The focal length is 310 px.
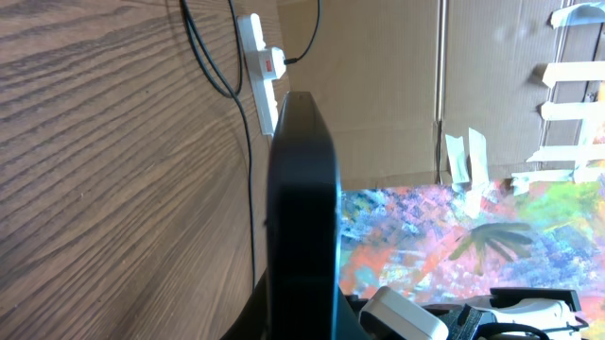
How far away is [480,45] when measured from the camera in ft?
2.739

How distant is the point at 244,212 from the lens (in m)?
0.450

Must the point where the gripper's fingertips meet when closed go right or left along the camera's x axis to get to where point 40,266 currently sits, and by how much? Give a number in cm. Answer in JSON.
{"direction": "left", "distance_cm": 13.3}

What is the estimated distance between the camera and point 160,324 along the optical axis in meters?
0.242

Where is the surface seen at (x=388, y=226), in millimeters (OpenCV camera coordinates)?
(307, 200, 1109)

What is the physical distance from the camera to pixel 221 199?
0.376 metres

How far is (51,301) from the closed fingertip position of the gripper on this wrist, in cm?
14.9

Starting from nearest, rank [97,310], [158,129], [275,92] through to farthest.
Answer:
[97,310] < [158,129] < [275,92]

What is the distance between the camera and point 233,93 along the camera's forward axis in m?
0.416

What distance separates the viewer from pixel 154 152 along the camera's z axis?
0.838ft

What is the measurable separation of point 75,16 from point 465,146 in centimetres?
100.4

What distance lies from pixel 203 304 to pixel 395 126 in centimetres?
78.3

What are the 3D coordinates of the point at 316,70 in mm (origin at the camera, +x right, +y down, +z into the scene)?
(38, -292, 891)

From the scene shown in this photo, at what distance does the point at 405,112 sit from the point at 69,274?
0.897 meters

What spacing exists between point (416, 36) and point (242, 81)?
582 millimetres

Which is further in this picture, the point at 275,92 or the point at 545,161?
the point at 545,161

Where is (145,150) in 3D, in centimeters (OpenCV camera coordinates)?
(-12.6, -1.6, 24.4)

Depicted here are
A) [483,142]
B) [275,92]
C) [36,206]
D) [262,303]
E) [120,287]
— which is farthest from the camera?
[483,142]

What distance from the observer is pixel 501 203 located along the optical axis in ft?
3.418

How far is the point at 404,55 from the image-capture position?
0.854 metres

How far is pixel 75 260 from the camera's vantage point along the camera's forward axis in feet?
0.570

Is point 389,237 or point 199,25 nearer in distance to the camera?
point 199,25

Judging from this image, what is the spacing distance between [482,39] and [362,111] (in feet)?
1.220

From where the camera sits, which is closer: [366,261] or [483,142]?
[483,142]

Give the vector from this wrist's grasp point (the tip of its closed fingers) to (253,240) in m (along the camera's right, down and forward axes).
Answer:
(-0.076, 0.075, 0.384)

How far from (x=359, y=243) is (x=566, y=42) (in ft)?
2.817

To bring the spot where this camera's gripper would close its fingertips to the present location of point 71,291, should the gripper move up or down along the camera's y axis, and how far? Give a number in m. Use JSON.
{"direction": "down", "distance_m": 0.034}
